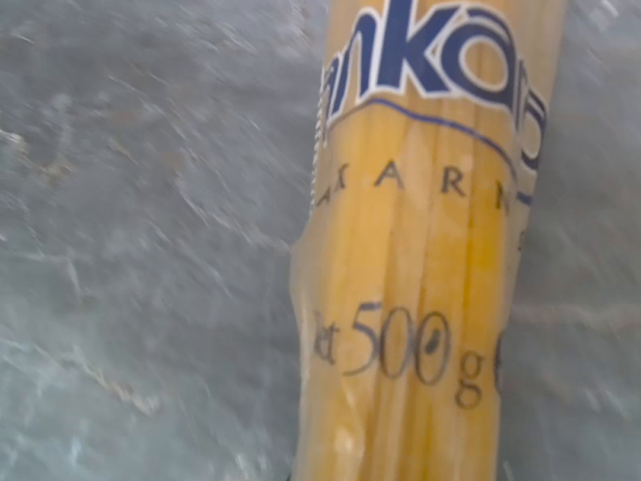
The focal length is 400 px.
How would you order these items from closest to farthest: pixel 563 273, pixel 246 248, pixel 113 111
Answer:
1. pixel 563 273
2. pixel 246 248
3. pixel 113 111

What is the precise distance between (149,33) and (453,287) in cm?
14.4

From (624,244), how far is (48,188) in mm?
183

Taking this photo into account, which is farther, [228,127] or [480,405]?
[228,127]

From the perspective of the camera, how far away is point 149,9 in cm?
15.6

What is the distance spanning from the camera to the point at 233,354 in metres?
0.124

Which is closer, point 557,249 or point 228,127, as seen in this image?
point 557,249

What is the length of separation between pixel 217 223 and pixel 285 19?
0.069 m

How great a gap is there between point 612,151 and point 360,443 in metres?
0.113

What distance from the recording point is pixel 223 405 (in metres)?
0.121

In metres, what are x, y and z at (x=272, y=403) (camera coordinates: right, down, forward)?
(-0.013, 0.045, 0.118)

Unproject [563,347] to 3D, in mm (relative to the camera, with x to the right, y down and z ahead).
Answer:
(69, 29, 102)

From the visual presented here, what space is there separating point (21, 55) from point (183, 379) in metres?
0.124

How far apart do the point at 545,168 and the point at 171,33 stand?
133 millimetres

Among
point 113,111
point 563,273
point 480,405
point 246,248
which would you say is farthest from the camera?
point 113,111

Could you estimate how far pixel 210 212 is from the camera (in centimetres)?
13.5

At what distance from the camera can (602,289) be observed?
0.337 feet

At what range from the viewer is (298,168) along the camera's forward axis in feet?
0.428

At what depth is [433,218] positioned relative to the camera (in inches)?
2.29

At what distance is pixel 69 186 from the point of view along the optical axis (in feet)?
0.485

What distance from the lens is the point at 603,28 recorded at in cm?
11.8

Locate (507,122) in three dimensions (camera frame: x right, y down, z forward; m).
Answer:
(0.031, -0.018, 0.063)

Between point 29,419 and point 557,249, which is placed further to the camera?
point 29,419
